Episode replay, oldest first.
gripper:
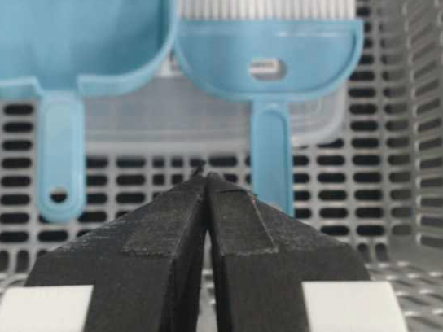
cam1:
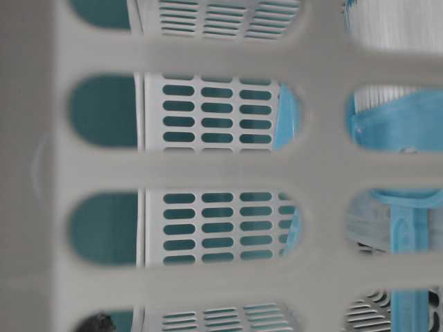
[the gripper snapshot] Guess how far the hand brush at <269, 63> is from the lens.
about 344 mm
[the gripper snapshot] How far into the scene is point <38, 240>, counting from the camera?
about 382 mm
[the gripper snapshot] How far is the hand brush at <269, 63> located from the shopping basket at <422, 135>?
about 143 mm
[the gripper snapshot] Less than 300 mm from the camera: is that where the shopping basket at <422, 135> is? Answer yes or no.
no
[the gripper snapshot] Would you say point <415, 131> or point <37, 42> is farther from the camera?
point <415, 131>
